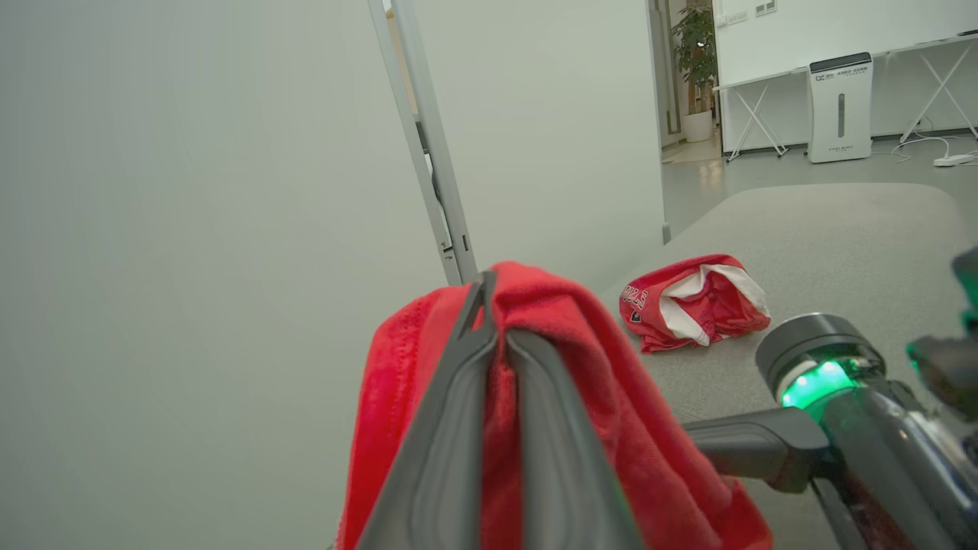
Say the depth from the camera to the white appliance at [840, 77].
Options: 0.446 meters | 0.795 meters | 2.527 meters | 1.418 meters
2.527 meters
